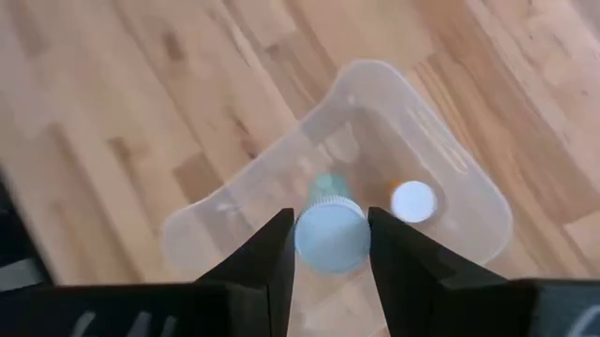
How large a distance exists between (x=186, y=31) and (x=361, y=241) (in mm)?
283

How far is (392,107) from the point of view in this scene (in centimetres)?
25.4

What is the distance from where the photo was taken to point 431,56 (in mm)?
247

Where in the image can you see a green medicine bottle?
(326,187)

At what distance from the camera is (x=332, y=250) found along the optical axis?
101mm

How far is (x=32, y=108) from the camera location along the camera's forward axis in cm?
33.4

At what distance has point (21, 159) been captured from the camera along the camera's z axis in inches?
13.29

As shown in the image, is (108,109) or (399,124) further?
(108,109)

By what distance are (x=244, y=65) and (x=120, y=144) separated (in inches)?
6.09

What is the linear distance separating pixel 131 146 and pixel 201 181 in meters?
0.086

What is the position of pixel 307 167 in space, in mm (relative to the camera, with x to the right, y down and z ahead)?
(1, -1, 270)

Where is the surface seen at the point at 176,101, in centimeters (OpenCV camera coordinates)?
(-12.7, -6.5, 29.5)

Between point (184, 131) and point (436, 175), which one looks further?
point (184, 131)

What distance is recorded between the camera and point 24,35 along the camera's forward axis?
0.334 meters

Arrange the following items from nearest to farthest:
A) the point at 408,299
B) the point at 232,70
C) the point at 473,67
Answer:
the point at 408,299, the point at 473,67, the point at 232,70

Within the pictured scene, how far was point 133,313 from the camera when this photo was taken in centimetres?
3.5

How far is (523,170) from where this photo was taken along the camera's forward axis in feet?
0.772

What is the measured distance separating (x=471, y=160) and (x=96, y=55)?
37.8 cm

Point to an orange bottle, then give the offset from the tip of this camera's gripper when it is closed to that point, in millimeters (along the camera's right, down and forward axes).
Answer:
(412, 198), offset (55, 1, 80)
